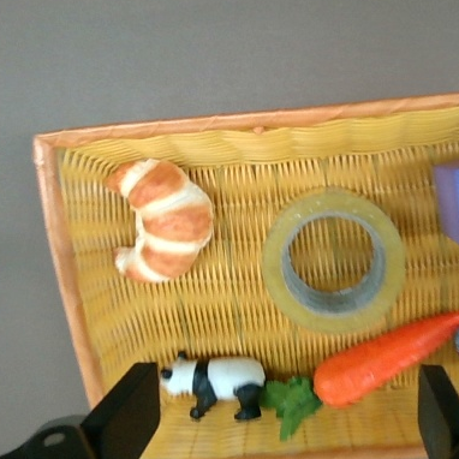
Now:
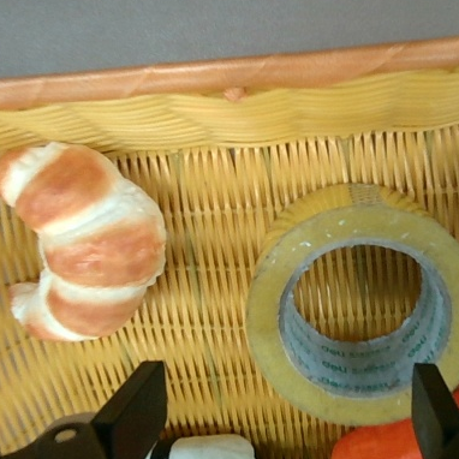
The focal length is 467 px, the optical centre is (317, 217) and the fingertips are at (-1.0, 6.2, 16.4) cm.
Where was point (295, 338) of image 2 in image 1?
[292, 280]
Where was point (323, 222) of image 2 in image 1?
[307, 203]
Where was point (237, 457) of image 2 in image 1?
[252, 367]
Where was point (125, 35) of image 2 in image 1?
[192, 98]
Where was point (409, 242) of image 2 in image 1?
[357, 215]
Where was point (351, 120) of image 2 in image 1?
[325, 147]
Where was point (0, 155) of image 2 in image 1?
[117, 166]
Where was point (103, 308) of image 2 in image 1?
[177, 256]
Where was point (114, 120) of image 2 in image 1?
[189, 145]
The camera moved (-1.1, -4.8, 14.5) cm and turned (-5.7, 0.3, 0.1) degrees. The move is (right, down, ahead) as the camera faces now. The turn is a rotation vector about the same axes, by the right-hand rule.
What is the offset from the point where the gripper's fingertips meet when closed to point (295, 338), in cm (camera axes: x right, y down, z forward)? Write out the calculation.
Match in image 1: (292, 280)
Lens distortion: small
Without the rotation = (292, 280) rotated by (5.7, -0.3, -0.1) degrees = (290, 233)
Shift in y = 233 − 338 = -105 px
Pixels from centre = 233 − 217 = 16 px
Depth = (focal length × move down − pixels from centre × move ahead) ÷ shift = (467 × (-4.8) − 16 × 14.5) ÷ (-105) = (-2241.6 − 232) ÷ (-105) = -2473.6 ÷ (-105) = 23.6 cm
Right of the camera = (x − centre x) × depth ÷ focal length = (295 − 317) × 23.6 ÷ 467 = -1.1 cm
Down from the camera = (y − centre y) × depth ÷ focal length = (338 − 217) × 23.6 ÷ 467 = 6.1 cm
From the fingertips = (right, down, depth) − fingertips = (-1.1, 6.1, 23.6) − (-1.0, 6.2, 16.4) = (-0.1, -0.1, 7.2) cm
Would the fingertips close on that exact spot? no
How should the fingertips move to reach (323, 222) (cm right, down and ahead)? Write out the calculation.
Match in image 1: (307, 203)
Lens distortion: small
Without the rotation = (307, 203) rotated by (5.7, -0.3, -0.1) degrees = (304, 156)
Shift in y = 156 − 222 = -66 px
Pixels from centre = 156 − 217 = -61 px
Depth = (focal length × move down − pixels from centre × move ahead) ÷ shift = (467 × (-4.8) − (-61) × 14.5) ÷ (-66) = (-2241.6 − (-884.5)) ÷ (-66) = -1357.1 ÷ (-66) = 20.6 cm
Right of the camera = (x − centre x) × depth ÷ focal length = (323 − 317) × 20.6 ÷ 467 = 0.3 cm
Down from the camera = (y − centre y) × depth ÷ focal length = (222 − 217) × 20.6 ÷ 467 = 0.2 cm
From the fingertips = (right, down, depth) − fingertips = (0.3, 0.2, 20.6) − (-1.0, 6.2, 16.4) = (1.3, -6.0, 4.2) cm
Would the fingertips close on that exact spot? no
